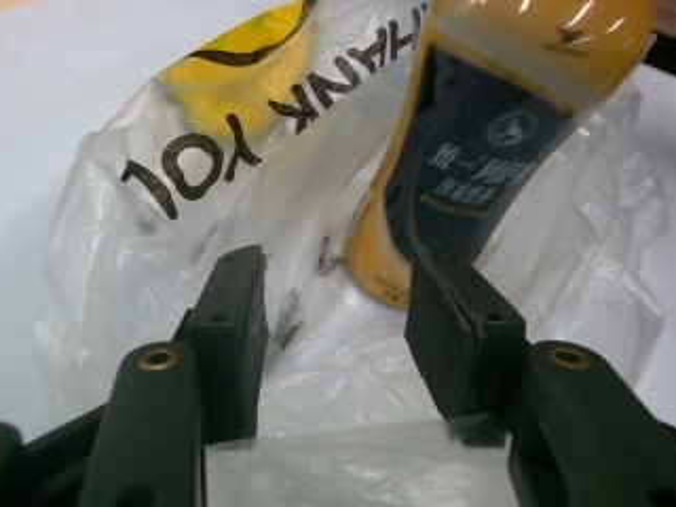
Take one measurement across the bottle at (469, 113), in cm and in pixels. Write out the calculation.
True span ~ 5.1 cm
Edge pixels: (416, 69), (535, 168)
Span in the image = sqrt((535 - 416)**2 + (168 - 69)**2) = 155 px
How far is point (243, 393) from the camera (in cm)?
7.4
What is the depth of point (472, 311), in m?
0.08
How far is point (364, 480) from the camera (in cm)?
15.7
